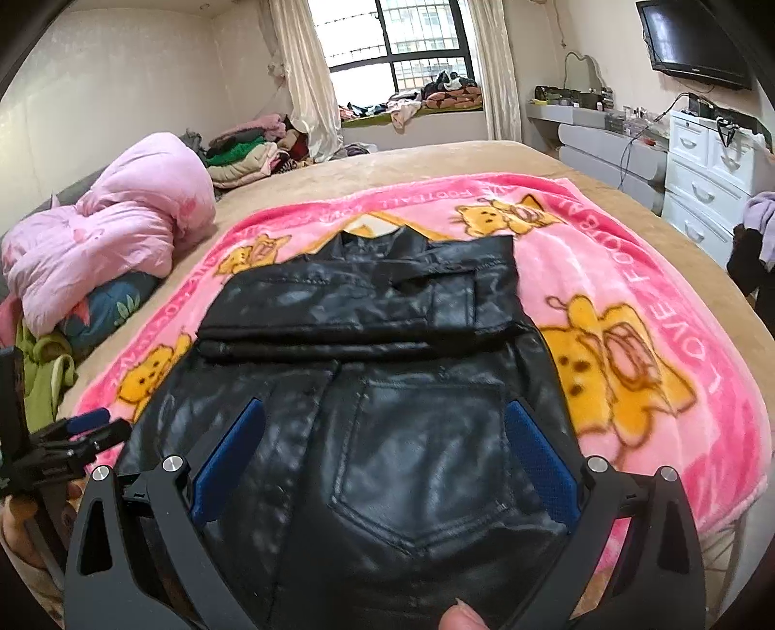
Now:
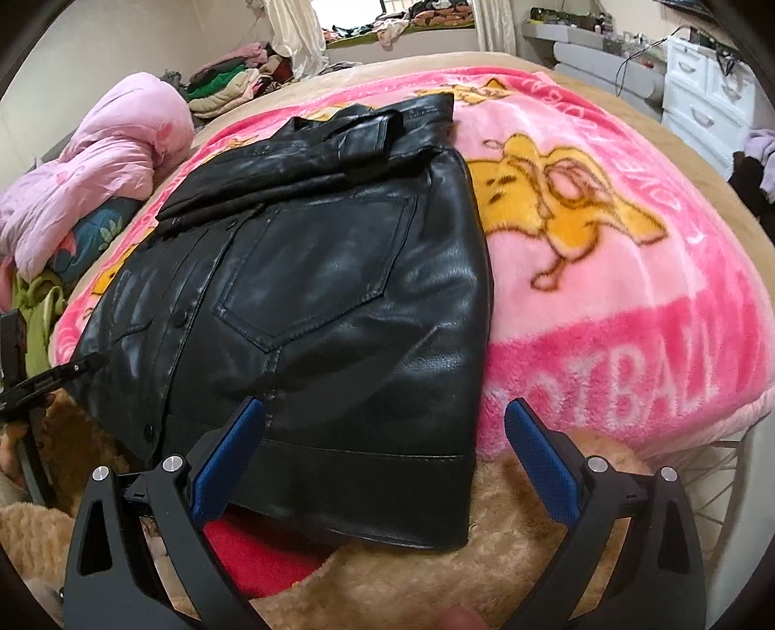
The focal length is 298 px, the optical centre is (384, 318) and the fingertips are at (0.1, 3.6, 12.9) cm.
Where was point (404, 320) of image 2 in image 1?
[534, 527]
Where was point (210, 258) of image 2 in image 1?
[296, 428]
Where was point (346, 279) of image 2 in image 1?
[471, 488]
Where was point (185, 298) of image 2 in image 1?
[278, 475]
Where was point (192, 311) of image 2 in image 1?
[290, 491]
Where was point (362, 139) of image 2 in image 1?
[448, 309]
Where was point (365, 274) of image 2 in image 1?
[489, 486]
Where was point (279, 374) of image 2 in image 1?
[426, 571]
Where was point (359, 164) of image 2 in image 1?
[445, 336]
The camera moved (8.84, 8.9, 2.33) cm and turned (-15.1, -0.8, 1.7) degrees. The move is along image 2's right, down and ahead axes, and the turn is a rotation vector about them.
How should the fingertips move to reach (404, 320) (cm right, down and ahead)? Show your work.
Match in image 1: (534, 527)
Lens distortion: too large to triangulate
Estimated depth ~ 14.1 cm
Right of the camera = (x - centre x) * depth / focal length = (404 - 384) * 14.1 / 298 = 0.9 cm
Down from the camera = (y - centre y) * depth / focal length = (320 - 318) * 14.1 / 298 = 0.1 cm
Offset = (right, down, depth) - fingertips = (0.9, 0.1, 14.1) - (0.1, 3.6, 12.9) = (0.8, -3.5, 1.2) cm
Is that point where the fingertips would close? no
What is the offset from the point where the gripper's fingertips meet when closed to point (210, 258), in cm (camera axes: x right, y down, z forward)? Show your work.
Match in image 1: (296, 428)
Lens distortion: too large to triangulate
Estimated depth ~ 23.8 cm
Right of the camera ~ -16.2 cm
Down from the camera ~ -5.6 cm
Offset = (right, down, depth) - fingertips = (-16.2, -5.6, 23.8) - (0.1, 3.6, 12.9) = (-16.3, -9.2, 10.9) cm
Is that point where the fingertips would close? no
